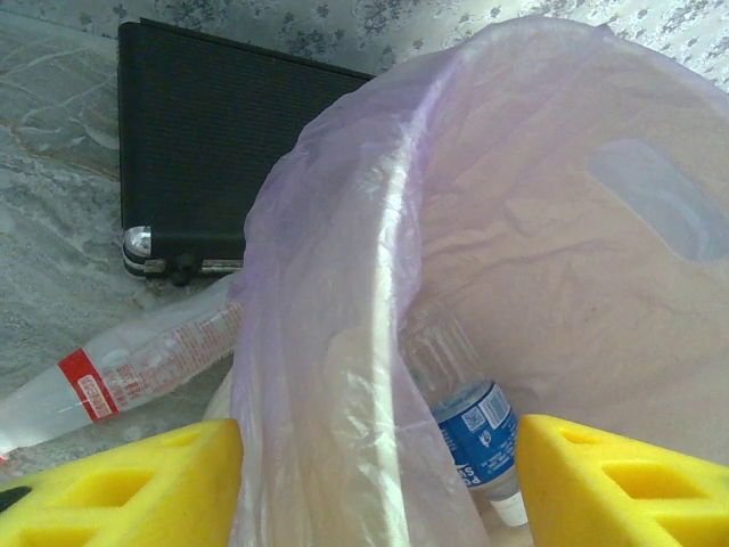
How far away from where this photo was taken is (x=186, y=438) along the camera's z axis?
0.08 meters

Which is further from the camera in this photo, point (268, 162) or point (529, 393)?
point (268, 162)

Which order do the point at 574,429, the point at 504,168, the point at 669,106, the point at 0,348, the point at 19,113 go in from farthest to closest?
the point at 19,113, the point at 0,348, the point at 504,168, the point at 669,106, the point at 574,429

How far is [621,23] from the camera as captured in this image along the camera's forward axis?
1.703 ft

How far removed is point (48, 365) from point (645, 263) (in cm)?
37.0

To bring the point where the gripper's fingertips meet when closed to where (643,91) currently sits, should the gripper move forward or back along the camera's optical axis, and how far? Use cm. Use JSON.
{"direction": "forward", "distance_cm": 8.7}

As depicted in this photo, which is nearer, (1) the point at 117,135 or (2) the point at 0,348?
(2) the point at 0,348

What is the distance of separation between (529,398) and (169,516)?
28.5 centimetres

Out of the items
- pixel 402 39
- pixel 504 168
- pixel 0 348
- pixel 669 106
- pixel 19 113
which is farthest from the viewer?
pixel 402 39

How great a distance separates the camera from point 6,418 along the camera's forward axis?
0.27 metres

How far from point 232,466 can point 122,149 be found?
12.05 inches

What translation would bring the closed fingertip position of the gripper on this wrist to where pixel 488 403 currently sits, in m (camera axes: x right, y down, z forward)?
(0.074, 0.048, 0.193)

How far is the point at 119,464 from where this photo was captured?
0.232 feet

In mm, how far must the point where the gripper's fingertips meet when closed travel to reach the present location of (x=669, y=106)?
184

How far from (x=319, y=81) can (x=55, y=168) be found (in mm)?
231

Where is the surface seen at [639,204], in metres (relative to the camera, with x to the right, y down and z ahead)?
(0.138, -0.036, 0.228)

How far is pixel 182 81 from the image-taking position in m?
0.35

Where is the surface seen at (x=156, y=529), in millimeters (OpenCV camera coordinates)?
(-29, 35, 60)

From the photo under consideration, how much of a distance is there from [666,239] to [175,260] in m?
0.30

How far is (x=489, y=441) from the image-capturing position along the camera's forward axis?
0.903ft

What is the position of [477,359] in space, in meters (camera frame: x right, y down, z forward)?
(0.078, 0.062, 0.324)

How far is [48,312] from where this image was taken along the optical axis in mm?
299

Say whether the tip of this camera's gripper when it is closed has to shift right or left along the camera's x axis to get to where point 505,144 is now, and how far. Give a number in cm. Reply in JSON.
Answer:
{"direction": "right", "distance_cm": 6.0}

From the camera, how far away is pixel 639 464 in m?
0.07

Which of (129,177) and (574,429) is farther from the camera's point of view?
(129,177)

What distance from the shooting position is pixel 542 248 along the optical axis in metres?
0.27

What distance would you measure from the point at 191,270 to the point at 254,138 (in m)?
0.12
